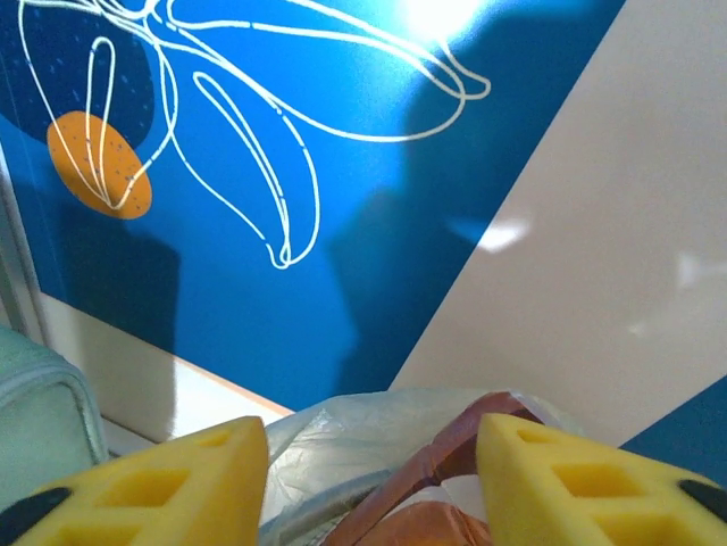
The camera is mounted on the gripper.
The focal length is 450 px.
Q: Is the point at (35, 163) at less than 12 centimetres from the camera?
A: No.
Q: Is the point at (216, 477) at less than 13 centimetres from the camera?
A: Yes.
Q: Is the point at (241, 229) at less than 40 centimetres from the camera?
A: Yes.
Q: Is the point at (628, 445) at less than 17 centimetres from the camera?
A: No.
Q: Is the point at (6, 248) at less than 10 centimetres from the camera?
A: No.
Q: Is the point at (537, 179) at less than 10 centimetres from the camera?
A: No.
